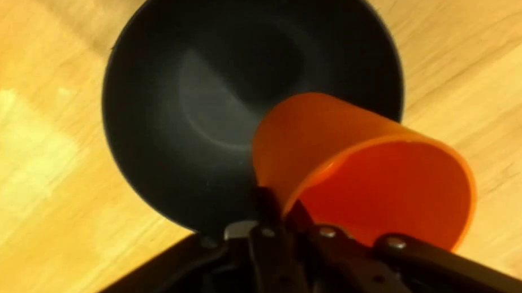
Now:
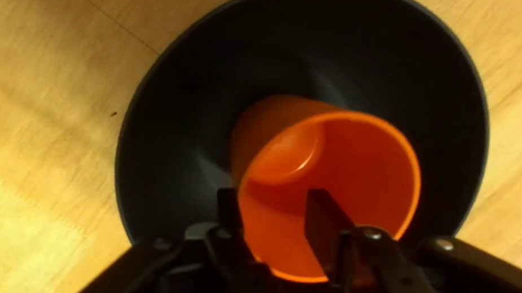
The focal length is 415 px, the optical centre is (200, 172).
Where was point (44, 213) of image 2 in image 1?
[48, 124]
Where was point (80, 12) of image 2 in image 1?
out of view
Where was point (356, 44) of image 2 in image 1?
[316, 15]
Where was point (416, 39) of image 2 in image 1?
[356, 17]
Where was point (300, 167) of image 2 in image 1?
hidden
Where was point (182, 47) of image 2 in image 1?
out of view
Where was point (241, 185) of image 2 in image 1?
moved
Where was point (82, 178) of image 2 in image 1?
[82, 99]
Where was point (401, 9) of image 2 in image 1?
out of view
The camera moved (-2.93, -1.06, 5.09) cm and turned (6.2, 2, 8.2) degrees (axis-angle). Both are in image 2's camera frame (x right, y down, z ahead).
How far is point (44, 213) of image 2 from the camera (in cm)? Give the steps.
Same point in image 1: (48, 124)
Lens distortion: small
With the camera's turn undone = (48, 124) rotated by (-6.2, -2, -8.2) degrees = (30, 192)
Parallax in y = 192 - 213 = -21 px
Pixels from centre = 192 - 172 = 20 px
Depth = (focal length * move down - pixels from centre * move ahead) / parallax = (415 * (-1.06) - 20 * 5.09) / (-21) = (-439.9 - 101.8) / (-21) = -541.7 / (-21) = 25.8 cm
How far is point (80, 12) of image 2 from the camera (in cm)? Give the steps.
Same point in image 1: out of view, so can't triangulate
Estimated depth: about 21.8 cm
